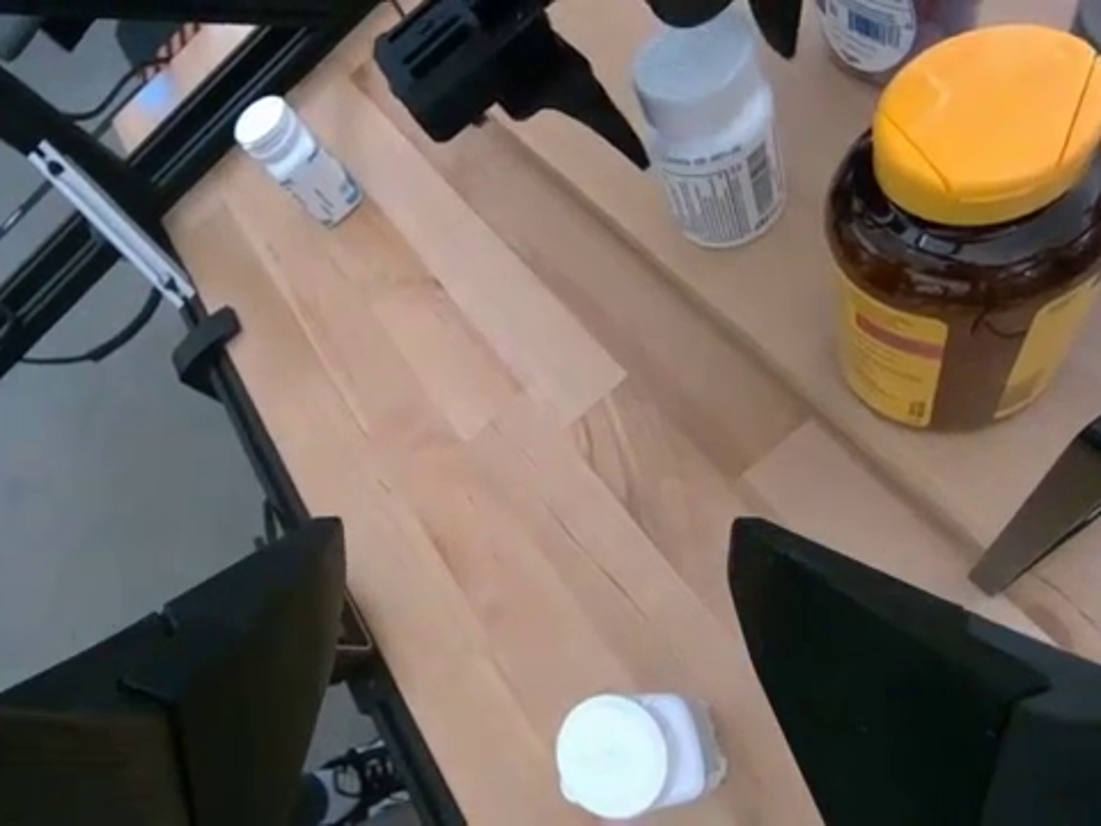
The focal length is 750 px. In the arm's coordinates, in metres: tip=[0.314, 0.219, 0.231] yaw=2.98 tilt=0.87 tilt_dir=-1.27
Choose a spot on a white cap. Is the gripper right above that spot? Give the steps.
White cap: at (611, 756)
Spot straight below the gripper: (782, 667)
Offset right in the image ≈ -0.048 m
Offset up in the image ≈ -0.032 m
Image right, in the arm's axes = (cos(yaw), sin(yaw)) = (cos(2.98), sin(2.98)) = (-0.987, 0.161)
Image up, in the arm's axes = (-sin(yaw), cos(yaw)) = (-0.161, -0.987)
Move = offset right * image right + offset up * image up = -0.048 * (-0.987, 0.161) + (-0.032) * (-0.161, -0.987) = (0.053, 0.024) m
Target = tip + move = (0.314, 0.219) + (0.053, 0.024) = (0.367, 0.243) m
Distance to move = sqrt(0.053^2 + 0.024^2) = 0.058 m
Lined up (within 0.02 m)? 0.058 >= 0.02, so no
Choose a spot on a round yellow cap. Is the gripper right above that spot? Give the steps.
Round yellow cap: at (994, 111)
Spot straight below the gripper: (782, 667)
Offset right in the image ≈ 0.085 m
Offset up in the image ≈ 0.107 m
Image right, in the arm's axes = (cos(yaw), sin(yaw)) = (cos(2.98), sin(2.98)) = (-0.987, 0.161)
Image up, in the arm's axes = (-sin(yaw), cos(yaw)) = (-0.161, -0.987)
Move = offset right * image right + offset up * image up = 0.085 * (-0.987, 0.161) + 0.107 * (-0.161, -0.987) = (-0.101, -0.092) m
Target = tip + move = (0.314, 0.219) + (-0.101, -0.092) = (0.213, 0.127) m
Distance to move = sqrt((-0.101)^2 + (-0.092)^2) = 0.137 m
Lined up (within 0.02 m)? 0.137 >= 0.02, so no
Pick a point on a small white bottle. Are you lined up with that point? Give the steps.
Small white bottle: at (269, 134)
Spot straight below the gripper: (782, 667)
Offset right in the image ≈ -0.241 m
Offset up in the image ≈ 0.318 m
Image right, in the arm's axes = (cos(yaw), sin(yaw)) = (cos(2.98), sin(2.98)) = (-0.987, 0.161)
Image up, in the arm's axes = (-sin(yaw), cos(yaw)) = (-0.161, -0.987)
Move = offset right * image right + offset up * image up = -0.241 * (-0.987, 0.161) + 0.318 * (-0.161, -0.987) = (0.187, -0.353) m
Target = tip + move = (0.314, 0.219) + (0.187, -0.353) = (0.501, -0.134) m
Distance to move = sqrt(0.187^2 + (-0.353)^2) = 0.399 m
Lined up (within 0.02 m)? 0.399 >= 0.02, so no
